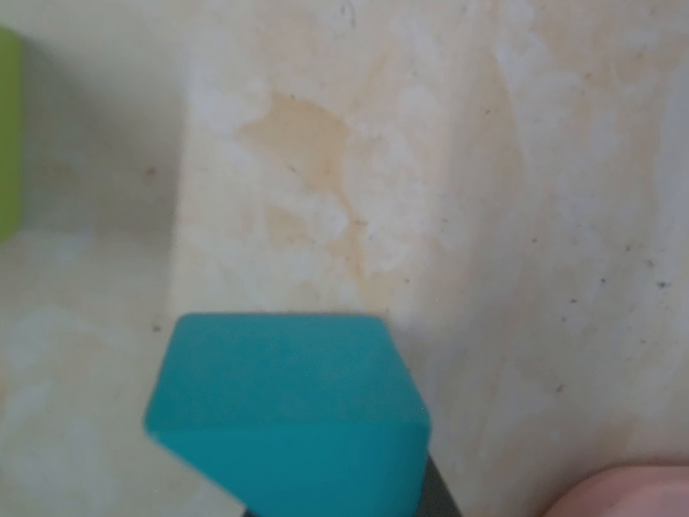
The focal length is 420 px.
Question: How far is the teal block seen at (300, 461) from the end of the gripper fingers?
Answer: 36mm.

